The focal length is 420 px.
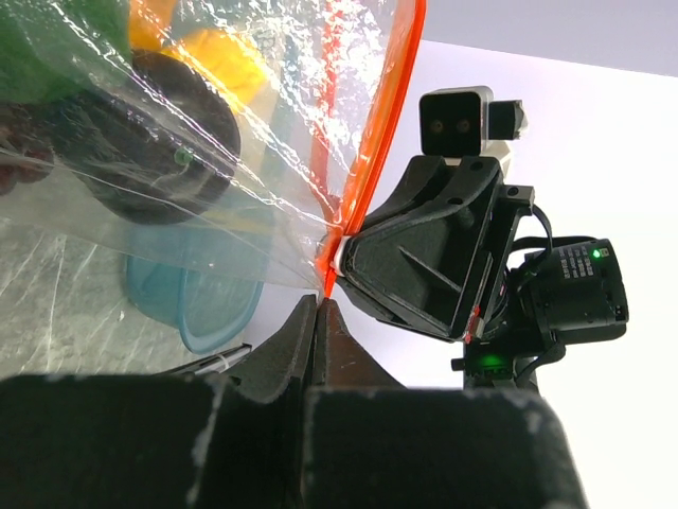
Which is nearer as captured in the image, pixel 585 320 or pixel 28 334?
pixel 585 320

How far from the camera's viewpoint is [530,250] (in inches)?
11.56

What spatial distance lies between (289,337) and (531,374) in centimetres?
27.0

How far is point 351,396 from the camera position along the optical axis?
3.3cm

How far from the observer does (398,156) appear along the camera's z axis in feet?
2.867

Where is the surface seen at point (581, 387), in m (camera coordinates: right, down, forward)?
(0.454, 0.243, 0.765)

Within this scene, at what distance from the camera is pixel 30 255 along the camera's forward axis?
28.0 centimetres

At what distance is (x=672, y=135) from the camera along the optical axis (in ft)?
2.580

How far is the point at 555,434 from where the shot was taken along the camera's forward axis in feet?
0.104

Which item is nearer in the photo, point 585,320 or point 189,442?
point 189,442

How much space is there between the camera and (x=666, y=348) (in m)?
0.742

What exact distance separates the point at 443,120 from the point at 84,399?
266 mm

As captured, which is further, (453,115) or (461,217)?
(453,115)

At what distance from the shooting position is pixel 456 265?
0.697 ft

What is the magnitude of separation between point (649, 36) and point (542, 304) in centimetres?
78.0

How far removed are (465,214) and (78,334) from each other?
321mm

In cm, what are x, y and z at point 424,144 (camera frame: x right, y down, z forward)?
(5.8, -7.5, 27.7)
